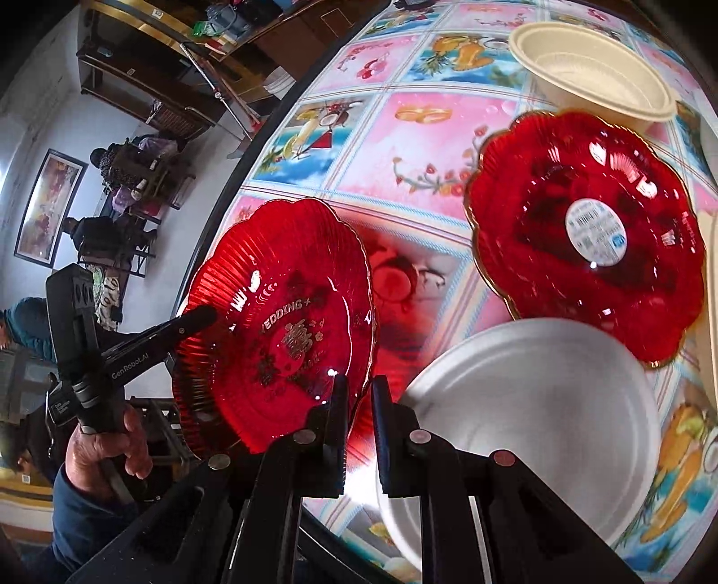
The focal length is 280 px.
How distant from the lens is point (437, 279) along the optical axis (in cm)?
16.1

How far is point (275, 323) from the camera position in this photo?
208 millimetres

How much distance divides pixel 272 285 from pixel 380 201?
106 millimetres

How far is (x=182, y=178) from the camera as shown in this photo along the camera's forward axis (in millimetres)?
2493

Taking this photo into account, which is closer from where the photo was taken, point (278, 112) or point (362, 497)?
point (362, 497)

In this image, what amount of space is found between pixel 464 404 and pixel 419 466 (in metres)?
0.057

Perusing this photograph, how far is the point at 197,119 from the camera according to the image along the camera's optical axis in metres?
2.553

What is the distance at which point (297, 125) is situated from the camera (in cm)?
27.7

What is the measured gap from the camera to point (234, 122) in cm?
224.6

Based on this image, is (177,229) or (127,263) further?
(127,263)

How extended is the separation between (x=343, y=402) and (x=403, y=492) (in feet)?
0.135

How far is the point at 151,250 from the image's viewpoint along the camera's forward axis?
2664 mm

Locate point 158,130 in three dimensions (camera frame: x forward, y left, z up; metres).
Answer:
(2.783, 3.068, 2.807)

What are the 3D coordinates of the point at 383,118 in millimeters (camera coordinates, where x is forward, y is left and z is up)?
(209, -27, 177)

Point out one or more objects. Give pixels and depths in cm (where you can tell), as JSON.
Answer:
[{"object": "cream ribbed bowl", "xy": [593, 68]}, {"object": "white foam bowl", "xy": [530, 413], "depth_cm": 10.7}]

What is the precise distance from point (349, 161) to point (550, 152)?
166 millimetres

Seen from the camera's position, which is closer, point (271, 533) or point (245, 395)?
point (271, 533)

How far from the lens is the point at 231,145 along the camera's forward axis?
2.106m
